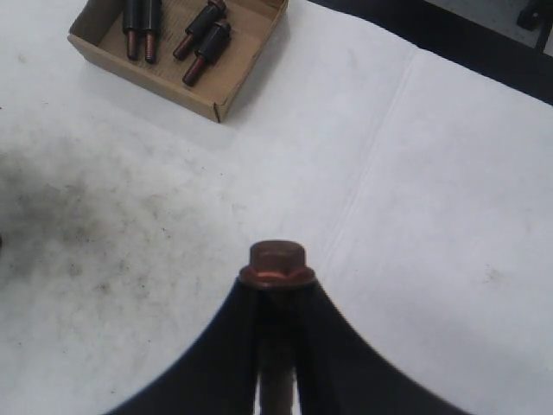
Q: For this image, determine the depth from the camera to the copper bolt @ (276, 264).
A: 11.0 cm.
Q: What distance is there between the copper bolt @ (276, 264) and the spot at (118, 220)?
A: 30.6 cm.
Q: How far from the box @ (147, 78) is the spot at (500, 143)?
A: 33.8 cm.
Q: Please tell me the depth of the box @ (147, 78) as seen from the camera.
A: 37.9 cm.
